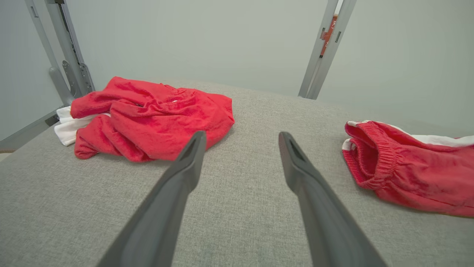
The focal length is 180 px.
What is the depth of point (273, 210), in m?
0.19
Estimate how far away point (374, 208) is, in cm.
20.3
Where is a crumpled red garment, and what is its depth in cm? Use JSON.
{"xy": [155, 119], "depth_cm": 22.1}
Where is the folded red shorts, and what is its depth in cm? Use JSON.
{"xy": [400, 177], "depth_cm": 19.4}
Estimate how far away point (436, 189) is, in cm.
18.6
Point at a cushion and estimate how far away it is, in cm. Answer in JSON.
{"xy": [237, 207], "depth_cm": 19.1}
